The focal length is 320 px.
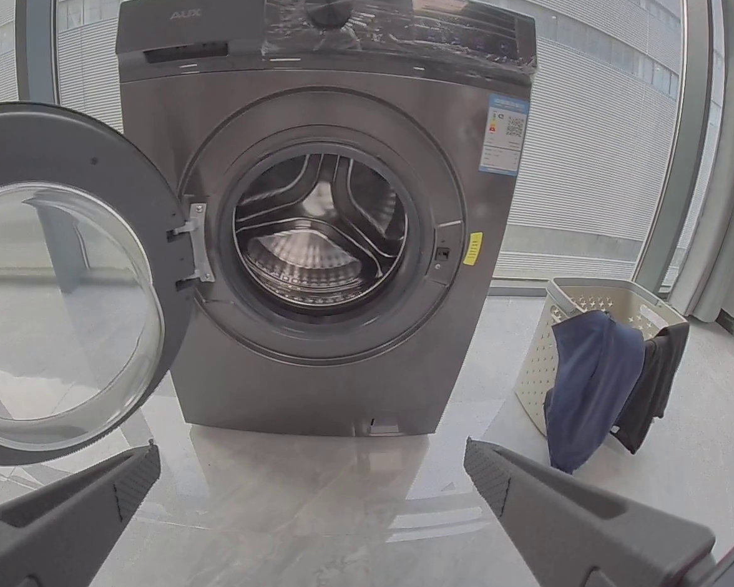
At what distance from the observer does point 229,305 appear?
0.52m

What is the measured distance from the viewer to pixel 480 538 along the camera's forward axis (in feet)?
1.80

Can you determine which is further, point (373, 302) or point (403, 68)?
point (373, 302)

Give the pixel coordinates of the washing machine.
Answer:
[331,208]

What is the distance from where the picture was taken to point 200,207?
433mm

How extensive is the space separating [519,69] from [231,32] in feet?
1.26

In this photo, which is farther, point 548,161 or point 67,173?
point 548,161

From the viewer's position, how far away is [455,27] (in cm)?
34.9

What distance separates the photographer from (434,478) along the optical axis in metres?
0.67

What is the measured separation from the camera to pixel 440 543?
0.54m

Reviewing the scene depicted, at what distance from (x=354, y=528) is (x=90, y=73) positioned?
5.412 feet

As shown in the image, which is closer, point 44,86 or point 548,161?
point 44,86

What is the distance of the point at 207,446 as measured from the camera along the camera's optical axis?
0.64 meters

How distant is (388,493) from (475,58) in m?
0.77

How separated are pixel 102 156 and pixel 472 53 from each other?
47.3 centimetres

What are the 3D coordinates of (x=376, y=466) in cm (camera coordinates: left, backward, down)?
(-3.0, -67.7, 38.2)

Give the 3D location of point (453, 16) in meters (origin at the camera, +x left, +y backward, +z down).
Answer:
(-0.128, -0.344, -0.356)

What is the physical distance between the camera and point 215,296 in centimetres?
50.8
